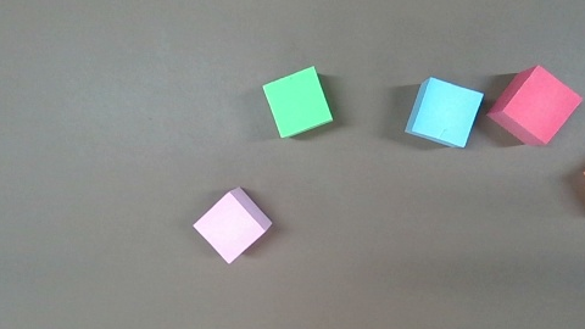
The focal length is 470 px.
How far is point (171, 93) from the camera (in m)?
0.58
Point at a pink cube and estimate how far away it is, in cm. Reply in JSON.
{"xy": [535, 102], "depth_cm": 50.2}
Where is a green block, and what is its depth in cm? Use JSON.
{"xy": [297, 99], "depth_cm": 51.3}
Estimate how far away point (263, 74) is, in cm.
56.9
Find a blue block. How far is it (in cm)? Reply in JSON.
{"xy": [446, 107], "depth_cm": 50.8}
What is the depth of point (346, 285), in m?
0.61
